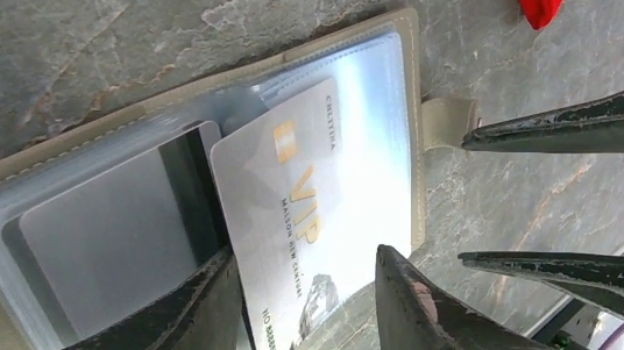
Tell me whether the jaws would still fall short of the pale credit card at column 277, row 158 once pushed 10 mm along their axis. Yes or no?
yes

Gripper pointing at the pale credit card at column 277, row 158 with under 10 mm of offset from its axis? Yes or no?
no

